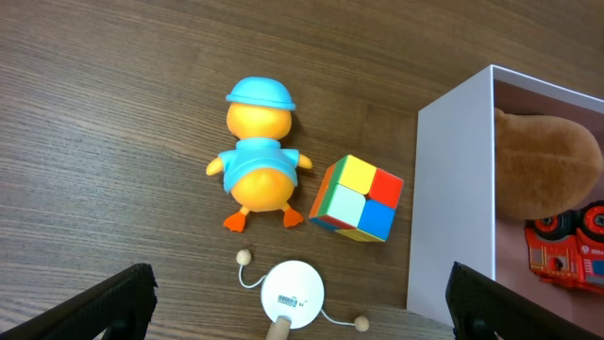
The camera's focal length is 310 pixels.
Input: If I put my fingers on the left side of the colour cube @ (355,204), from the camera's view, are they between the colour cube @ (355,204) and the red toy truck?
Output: No
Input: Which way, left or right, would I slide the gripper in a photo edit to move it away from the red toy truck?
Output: Left
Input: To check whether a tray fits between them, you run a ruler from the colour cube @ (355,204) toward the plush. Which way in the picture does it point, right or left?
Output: Right
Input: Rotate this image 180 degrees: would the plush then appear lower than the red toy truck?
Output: Yes
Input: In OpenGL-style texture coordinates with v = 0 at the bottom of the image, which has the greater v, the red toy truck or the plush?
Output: The plush
